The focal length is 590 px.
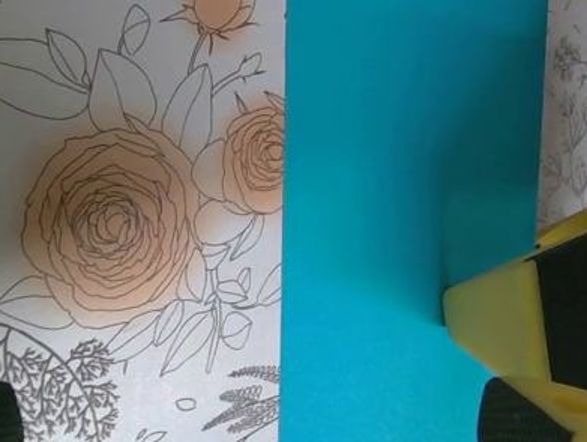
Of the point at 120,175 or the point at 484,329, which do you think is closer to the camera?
the point at 120,175

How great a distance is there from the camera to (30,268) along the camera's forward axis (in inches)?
4.26

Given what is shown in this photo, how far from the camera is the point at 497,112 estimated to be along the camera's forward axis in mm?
191

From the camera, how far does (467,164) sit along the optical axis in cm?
18.6

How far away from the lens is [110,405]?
123 mm

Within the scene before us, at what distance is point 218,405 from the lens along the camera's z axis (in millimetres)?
142

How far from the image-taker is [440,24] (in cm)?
17.4

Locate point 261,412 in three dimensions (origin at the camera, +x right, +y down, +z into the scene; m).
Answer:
(-0.008, 0.049, 0.152)

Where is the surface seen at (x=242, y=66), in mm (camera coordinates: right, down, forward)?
(-12, -36, 136)

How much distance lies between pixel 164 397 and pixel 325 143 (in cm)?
7.5

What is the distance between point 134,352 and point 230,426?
0.116 ft

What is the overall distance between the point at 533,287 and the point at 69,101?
0.111 m

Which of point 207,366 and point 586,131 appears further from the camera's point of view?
point 586,131

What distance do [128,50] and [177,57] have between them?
1.2cm

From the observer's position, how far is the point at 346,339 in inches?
6.56

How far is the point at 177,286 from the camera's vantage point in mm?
131

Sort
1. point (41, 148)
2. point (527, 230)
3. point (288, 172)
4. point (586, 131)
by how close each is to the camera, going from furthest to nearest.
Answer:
point (586, 131)
point (527, 230)
point (288, 172)
point (41, 148)

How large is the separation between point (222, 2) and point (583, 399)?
10.3 centimetres

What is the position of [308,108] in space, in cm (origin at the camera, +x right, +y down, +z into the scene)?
(0.4, -2.9, 15.1)

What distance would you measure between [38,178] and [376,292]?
101mm

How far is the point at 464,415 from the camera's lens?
0.642ft

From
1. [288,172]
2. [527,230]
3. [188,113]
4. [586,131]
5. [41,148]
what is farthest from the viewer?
[586,131]

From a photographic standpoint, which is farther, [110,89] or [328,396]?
[328,396]
